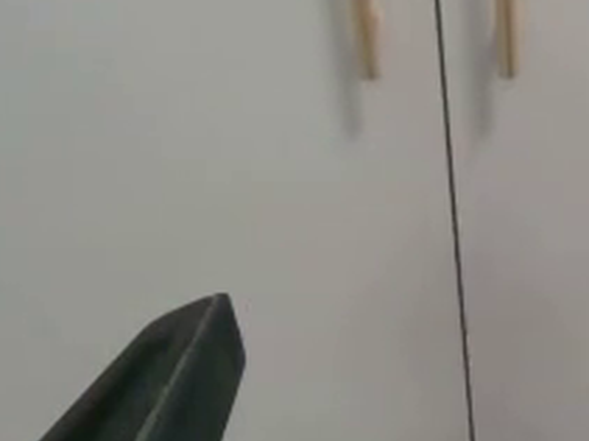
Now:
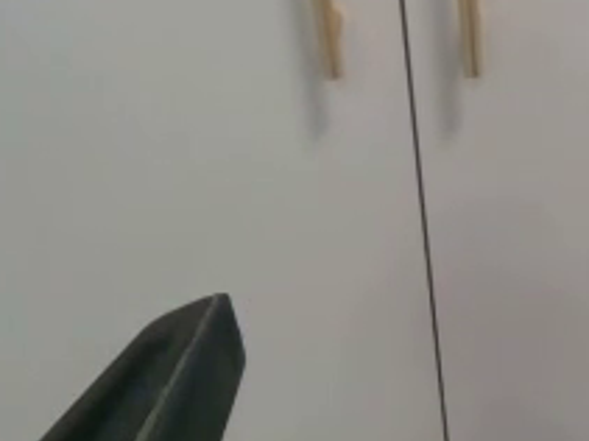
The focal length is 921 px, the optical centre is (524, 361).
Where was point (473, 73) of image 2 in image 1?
[507, 75]
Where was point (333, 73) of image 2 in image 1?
[368, 74]
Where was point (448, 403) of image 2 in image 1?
[474, 401]
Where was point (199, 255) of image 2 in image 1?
[230, 255]
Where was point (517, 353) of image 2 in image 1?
[544, 351]
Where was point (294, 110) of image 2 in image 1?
[328, 111]
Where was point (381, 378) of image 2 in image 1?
[408, 377]
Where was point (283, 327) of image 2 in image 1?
[312, 327]
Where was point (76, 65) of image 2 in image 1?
[113, 67]
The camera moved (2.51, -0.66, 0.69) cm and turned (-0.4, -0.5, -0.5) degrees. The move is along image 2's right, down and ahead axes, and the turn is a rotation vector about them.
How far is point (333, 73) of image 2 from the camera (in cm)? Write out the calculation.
Same point in image 1: (368, 74)
Lens distortion: small
Without the rotation = (368, 74) rotated by (0.4, 0.5, 0.5) degrees = (378, 66)
Shift in x = 378 − 333 = 45 px
Pixels from centre = 378 − 524 = -146 px
Depth = (focal length × move right − pixels from centre × move ahead) / shift = (921 × 2.51 − (-146) × 0.69) / 45 = (2311.71 − (-100.74)) / 45 = 2412.45 / 45 = 53.6 cm
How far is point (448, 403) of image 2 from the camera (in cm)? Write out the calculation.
Same point in image 1: (474, 401)
Lens distortion: small
Without the rotation = (474, 401) rotated by (0.4, 0.5, 0.5) degrees = (482, 394)
Shift in x = 482 − 448 = 34 px
Pixels from centre = 482 − 524 = -42 px
Depth = (focal length × move right − pixels from centre × move ahead) / shift = (921 × 2.51 − (-42) × 0.69) / 34 = (2311.71 − (-28.98)) / 34 = 2340.69 / 34 = 68.8 cm
